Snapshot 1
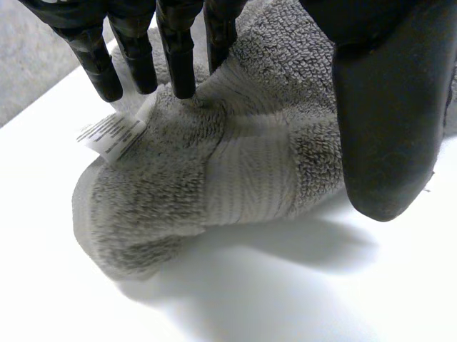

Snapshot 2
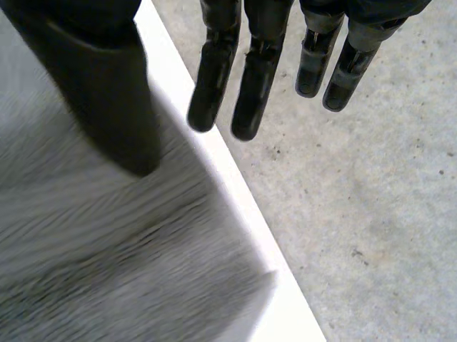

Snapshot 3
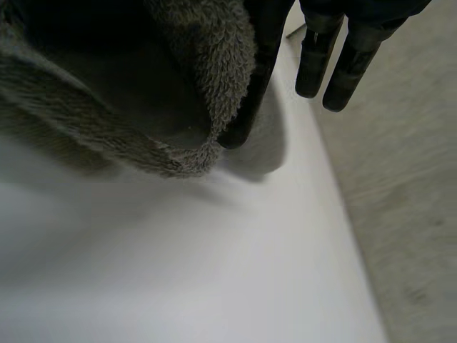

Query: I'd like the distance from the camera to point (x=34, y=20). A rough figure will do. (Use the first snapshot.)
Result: 550 mm.
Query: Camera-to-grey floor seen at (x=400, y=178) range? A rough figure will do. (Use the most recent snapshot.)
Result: 568 mm.
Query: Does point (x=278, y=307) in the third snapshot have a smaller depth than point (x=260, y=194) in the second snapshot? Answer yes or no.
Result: Yes.
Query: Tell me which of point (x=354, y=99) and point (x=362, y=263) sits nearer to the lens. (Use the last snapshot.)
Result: Point (x=362, y=263).
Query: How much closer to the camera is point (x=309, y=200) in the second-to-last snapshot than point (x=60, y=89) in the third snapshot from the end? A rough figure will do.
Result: 99 mm.
